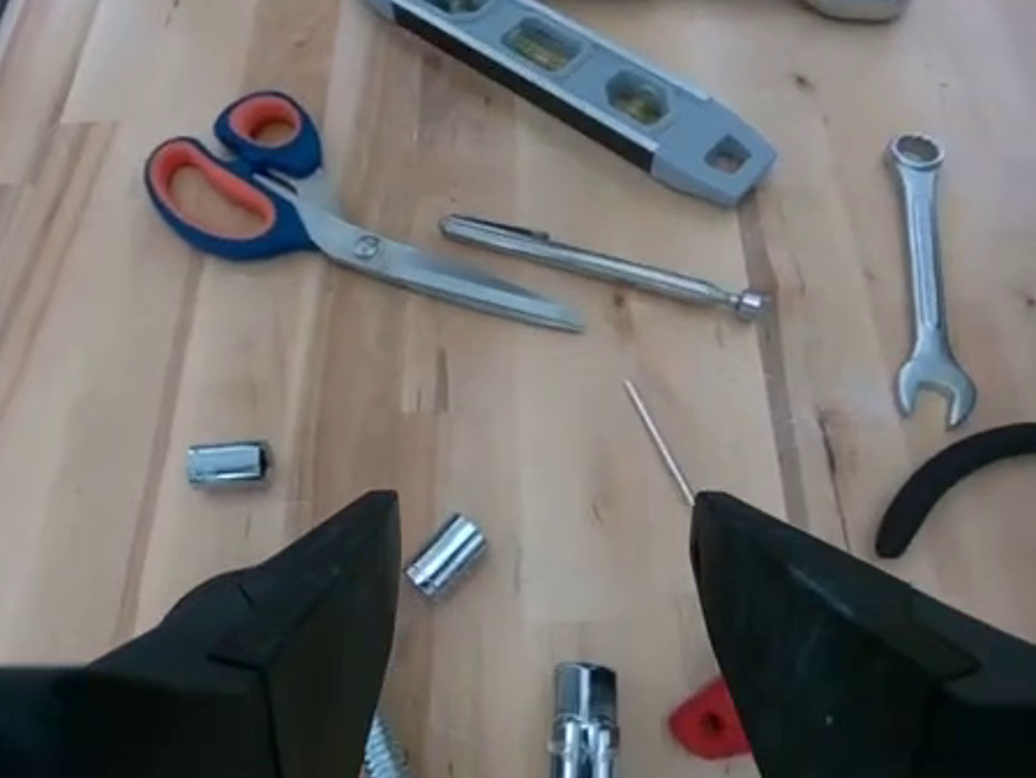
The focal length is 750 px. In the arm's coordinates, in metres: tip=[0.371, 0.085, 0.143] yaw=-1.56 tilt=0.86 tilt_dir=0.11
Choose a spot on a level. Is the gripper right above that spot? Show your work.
Level: at (580, 75)
Going straight down, the gripper lands at: (565, 661)
Gap right in the picture ≈ 0.021 m
Gap up in the picture ≈ 0.239 m
Picture right, in the arm's axes = (cos(yaw), sin(yaw)) = (cos(-1.56), sin(-1.56)) = (0.011, -1.000)
Picture up, in the arm's axes = (-sin(yaw), cos(yaw)) = (1.000, 0.011)
Move = gap right × picture right + gap up × picture up = 0.021 × (0.011, -1.000) + 0.239 × (1.000, 0.011) = (0.239, -0.018) m
New position = tip + move = (0.371, 0.085) + (0.239, -0.018) = (0.610, 0.067) m
Length of the move = √(0.239² + (-0.018)²) = 0.240 m
Lined up (within 0.02 m)? 0.240 ≥ 0.02, so no
